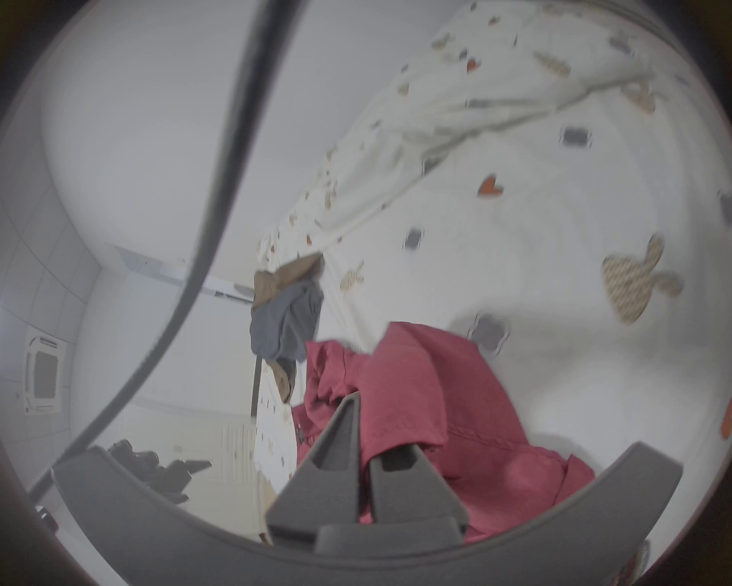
Question: How far is the spot at pixel column 220, row 374 from me, looking through this camera, in metres?
Answer: around 2.37 m

Question: is the spot at pixel column 266, row 223 behind the spot at pixel column 203, row 377 depth-wise
Answer: no

Question: Depth of the spot at pixel column 239, row 336 from the viewer, in metres?
Answer: around 2.74 m

Question: Please verify whether the lens is less than 1 m from the spot at pixel column 231, row 268.
Answer: no

Question: What's the straight distance from the spot at pixel column 239, row 336 over to the spot at pixel column 276, row 336, in metres?
Answer: around 2.87 m

